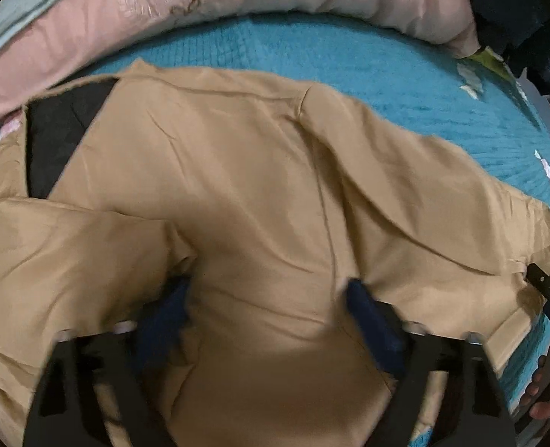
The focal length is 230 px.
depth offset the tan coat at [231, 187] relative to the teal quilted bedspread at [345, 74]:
-2.5 in
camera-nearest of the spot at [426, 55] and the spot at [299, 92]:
The spot at [299, 92]
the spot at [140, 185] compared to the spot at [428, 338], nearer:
The spot at [428, 338]
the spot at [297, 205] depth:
4.4 in
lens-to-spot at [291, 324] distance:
3.8 in
